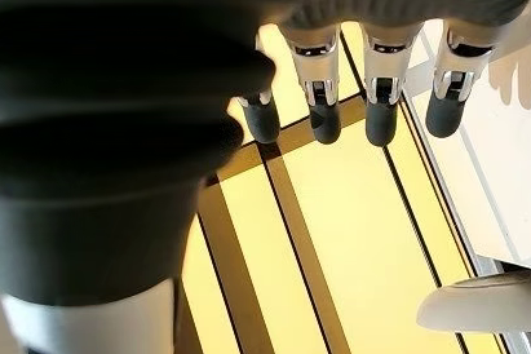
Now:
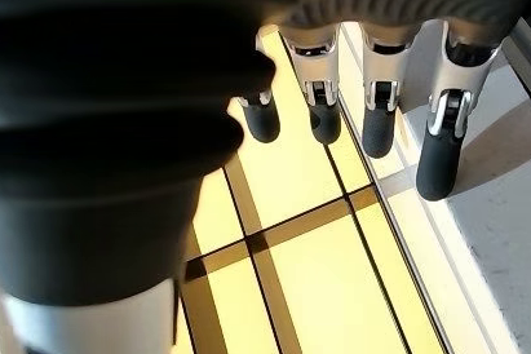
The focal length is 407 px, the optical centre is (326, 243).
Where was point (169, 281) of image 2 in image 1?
on the gripper
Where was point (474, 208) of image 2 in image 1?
out of view
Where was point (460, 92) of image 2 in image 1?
moved
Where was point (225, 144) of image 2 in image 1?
on the gripper
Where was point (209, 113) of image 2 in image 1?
on the gripper
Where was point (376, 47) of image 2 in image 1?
on the gripper
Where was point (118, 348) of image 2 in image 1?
on the gripper
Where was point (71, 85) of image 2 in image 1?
on the gripper
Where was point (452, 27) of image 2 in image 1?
on the gripper
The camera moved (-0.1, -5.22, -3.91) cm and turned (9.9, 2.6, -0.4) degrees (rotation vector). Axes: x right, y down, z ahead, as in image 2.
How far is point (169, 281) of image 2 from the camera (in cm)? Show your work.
In image 1: it moves with the camera, so can't triangulate
Depth ≈ 6.4 cm
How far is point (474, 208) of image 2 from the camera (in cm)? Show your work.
In image 1: out of view, so can't triangulate
Depth ≈ 12.1 cm
